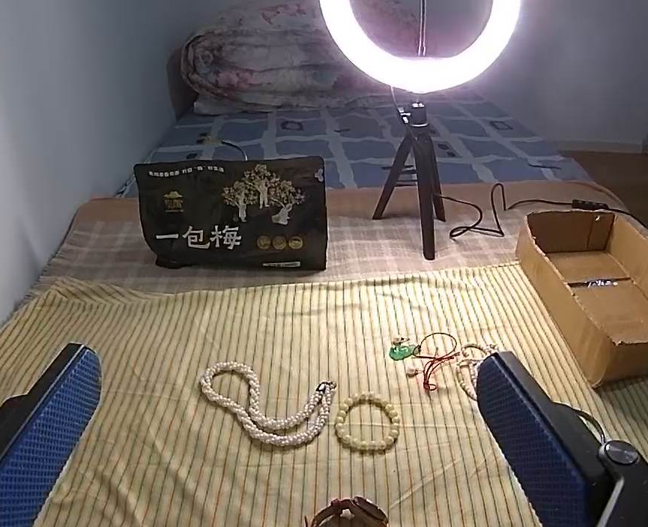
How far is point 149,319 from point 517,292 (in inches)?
17.29

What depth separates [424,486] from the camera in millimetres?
334

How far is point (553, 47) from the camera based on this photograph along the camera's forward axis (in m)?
1.700

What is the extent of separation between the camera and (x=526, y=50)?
171.3 centimetres

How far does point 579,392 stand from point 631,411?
0.062 m

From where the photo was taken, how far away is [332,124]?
1174 mm

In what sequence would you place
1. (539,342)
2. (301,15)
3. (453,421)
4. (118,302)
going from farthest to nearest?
(301,15) → (118,302) → (539,342) → (453,421)

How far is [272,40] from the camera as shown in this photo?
118.7 cm

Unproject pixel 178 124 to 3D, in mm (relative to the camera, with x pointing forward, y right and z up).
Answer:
(1243, -417, 397)

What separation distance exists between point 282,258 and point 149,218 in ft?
0.585

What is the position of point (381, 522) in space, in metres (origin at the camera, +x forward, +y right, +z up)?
(0.294, 0.045, -0.187)

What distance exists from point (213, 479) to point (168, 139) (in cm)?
99.5

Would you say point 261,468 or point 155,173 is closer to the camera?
point 261,468

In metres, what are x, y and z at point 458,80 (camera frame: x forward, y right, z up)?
(0.546, 0.178, 0.231)

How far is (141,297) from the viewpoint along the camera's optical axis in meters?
0.528

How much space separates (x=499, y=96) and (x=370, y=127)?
0.999m

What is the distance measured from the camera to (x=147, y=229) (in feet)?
1.855

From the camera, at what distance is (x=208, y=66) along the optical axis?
1.197m

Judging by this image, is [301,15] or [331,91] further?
[331,91]

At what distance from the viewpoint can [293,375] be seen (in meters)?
0.438

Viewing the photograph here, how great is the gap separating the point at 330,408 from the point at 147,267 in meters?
0.334

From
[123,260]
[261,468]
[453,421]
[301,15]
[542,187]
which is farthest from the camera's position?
[301,15]

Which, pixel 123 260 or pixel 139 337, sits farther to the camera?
pixel 123 260
